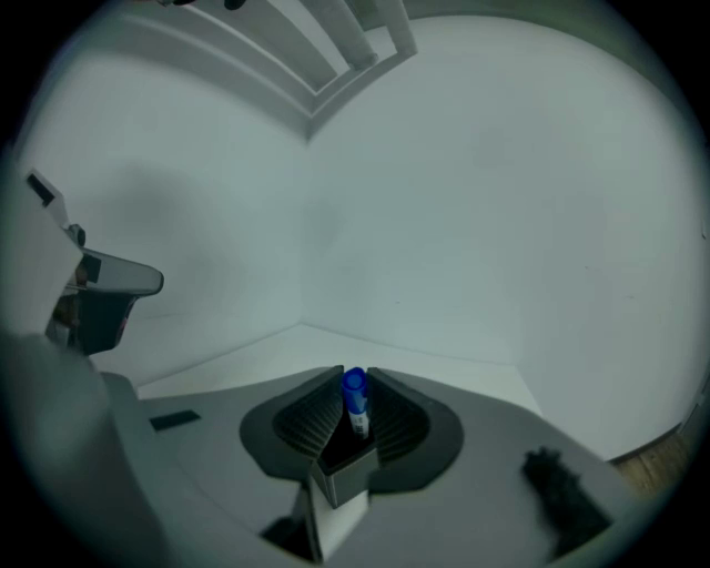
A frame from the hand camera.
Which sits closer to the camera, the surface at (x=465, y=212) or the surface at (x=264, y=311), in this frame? The surface at (x=465, y=212).
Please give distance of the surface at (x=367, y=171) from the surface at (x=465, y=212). 34.2 cm.
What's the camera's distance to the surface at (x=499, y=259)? 36.9 cm.
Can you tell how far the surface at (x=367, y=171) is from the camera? 51.1 cm.
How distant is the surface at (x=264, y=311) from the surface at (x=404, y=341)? 49.8 cm.
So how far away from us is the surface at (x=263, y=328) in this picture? 56.0 cm.
